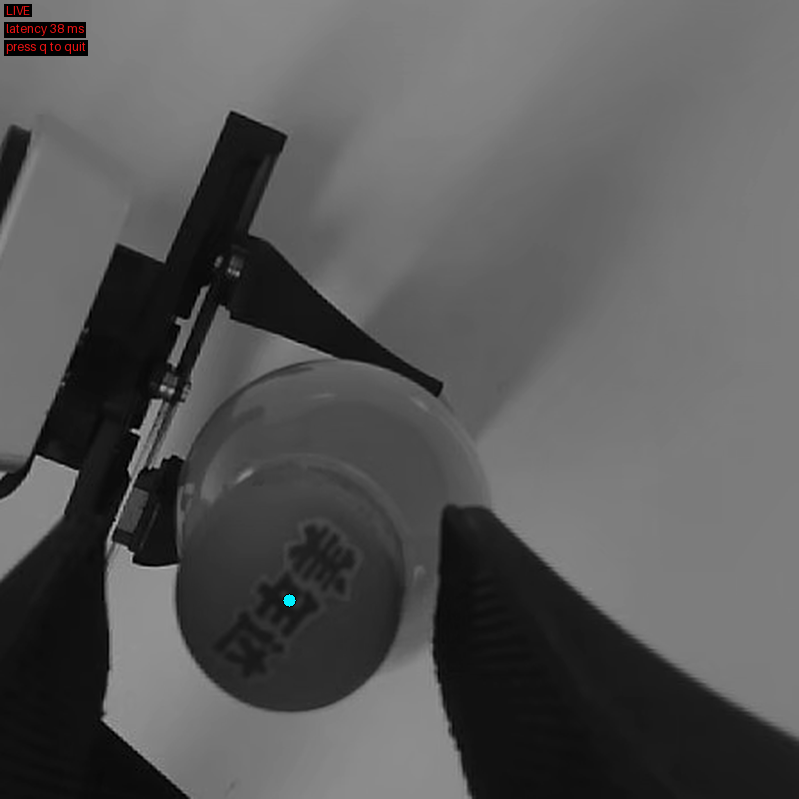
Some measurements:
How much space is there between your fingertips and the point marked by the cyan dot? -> 1.5 cm
